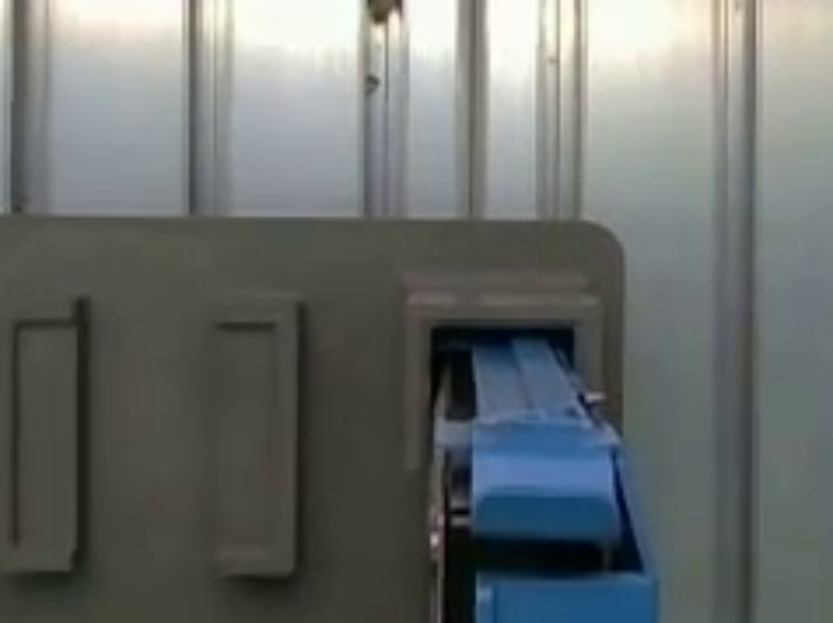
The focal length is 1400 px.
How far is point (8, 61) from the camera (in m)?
0.313
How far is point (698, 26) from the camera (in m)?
0.317
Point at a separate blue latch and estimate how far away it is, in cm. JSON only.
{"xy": [565, 575], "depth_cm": 15.8}
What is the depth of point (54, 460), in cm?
29.6
